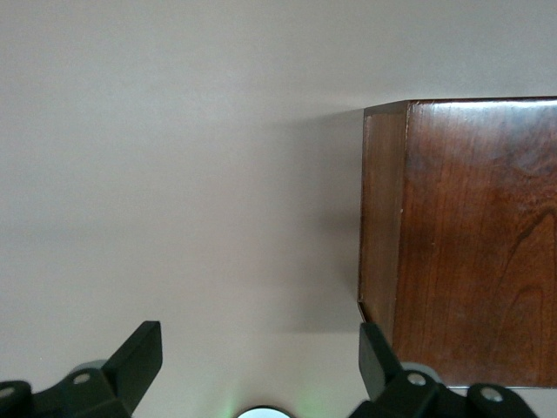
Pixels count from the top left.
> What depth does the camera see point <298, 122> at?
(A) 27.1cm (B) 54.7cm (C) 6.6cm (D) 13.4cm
(B)
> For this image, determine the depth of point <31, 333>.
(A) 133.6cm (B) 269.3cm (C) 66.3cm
(C)
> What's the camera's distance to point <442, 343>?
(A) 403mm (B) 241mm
(A)
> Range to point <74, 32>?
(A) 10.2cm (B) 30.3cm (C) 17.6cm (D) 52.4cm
(D)
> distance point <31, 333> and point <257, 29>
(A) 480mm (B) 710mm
(B)
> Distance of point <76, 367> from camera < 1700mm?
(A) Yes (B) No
(A)
